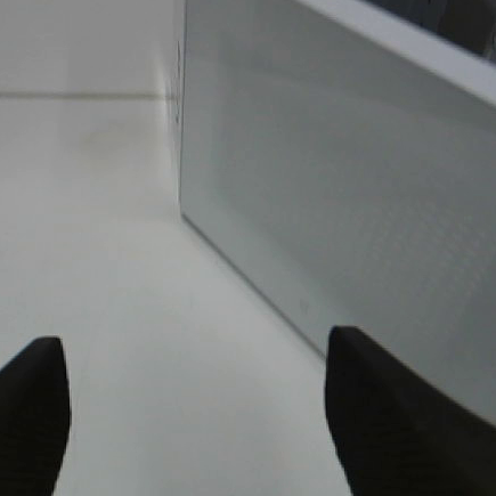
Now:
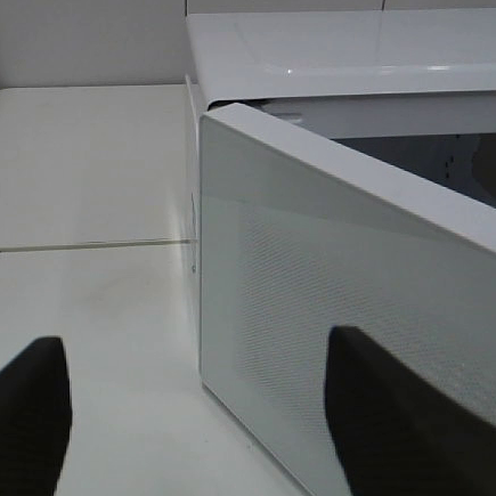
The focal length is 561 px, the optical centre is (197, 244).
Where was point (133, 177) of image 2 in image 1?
[123, 36]
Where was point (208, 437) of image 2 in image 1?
[182, 251]
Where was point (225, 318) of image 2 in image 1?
[202, 150]
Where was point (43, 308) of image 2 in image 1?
[41, 148]
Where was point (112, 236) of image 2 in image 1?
[102, 90]
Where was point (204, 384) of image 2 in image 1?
[183, 214]
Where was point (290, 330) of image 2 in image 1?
[254, 153]
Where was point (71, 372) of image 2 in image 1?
[67, 199]
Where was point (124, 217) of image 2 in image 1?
[114, 73]
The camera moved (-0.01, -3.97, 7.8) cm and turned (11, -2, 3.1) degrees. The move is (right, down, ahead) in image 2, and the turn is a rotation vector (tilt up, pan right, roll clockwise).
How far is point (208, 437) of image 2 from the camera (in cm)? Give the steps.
Match in image 1: (182, 251)
Lens distortion: small
Without the rotation = (182, 251) rotated by (-11, 2, -3.1) degrees = (205, 361)
Shift in y = 361 - 437 = -76 px
Pixels from centre = 361 - 244 = 117 px
Depth = (focal length * move down - pixels from centre * move ahead) / shift = (561 * (-3.97) - 117 * 7.8) / (-76) = (-2227.17 - 912.6) / (-76) = -3139.77 / (-76) = 41.3 cm
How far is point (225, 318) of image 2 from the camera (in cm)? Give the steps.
Match in image 1: (202, 150)
Lens distortion: small
Without the rotation = (202, 150) rotated by (-11, 2, -3.1) degrees = (219, 258)
Shift in y = 258 - 318 = -60 px
Pixels from centre = 258 - 244 = 14 px
Depth = (focal length * move down - pixels from centre * move ahead) / shift = (561 * (-3.97) - 14 * 7.8) / (-60) = (-2227.17 - 109.2) / (-60) = -2336.37 / (-60) = 38.9 cm
